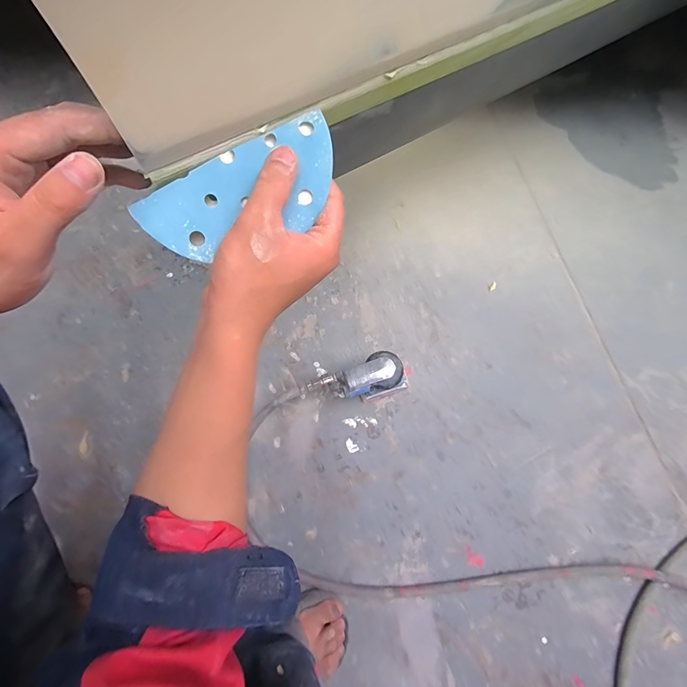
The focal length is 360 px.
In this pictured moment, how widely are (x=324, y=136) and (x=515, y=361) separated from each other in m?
0.602

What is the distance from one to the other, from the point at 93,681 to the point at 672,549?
833 millimetres

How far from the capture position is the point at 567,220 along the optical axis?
795 millimetres

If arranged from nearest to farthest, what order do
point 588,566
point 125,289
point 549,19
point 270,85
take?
point 270,85 < point 549,19 < point 588,566 < point 125,289

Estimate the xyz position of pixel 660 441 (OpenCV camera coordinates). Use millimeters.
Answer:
(581, 180, 669)

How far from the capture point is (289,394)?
2.096 ft

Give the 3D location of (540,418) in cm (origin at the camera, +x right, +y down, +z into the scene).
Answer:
(37.1, 14.2, 68.9)

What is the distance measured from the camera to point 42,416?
68.3 cm

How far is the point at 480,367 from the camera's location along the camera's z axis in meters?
0.714

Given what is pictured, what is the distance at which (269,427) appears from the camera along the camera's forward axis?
0.684m

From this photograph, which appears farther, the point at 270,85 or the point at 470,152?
the point at 470,152

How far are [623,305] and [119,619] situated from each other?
0.929 meters

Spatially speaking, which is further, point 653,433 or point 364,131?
point 653,433

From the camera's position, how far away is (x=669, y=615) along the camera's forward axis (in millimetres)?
607

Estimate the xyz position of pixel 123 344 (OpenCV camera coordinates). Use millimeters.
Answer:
(-438, 2, 726)

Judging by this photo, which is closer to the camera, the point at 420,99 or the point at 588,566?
the point at 420,99

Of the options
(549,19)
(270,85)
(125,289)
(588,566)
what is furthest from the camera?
(125,289)

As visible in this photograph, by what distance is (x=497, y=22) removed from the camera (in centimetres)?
29.4

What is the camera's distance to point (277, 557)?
0.951ft

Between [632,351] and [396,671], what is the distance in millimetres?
722

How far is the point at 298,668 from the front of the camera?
0.393m

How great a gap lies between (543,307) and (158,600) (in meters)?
0.763

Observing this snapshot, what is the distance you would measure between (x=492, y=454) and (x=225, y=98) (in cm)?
66.6
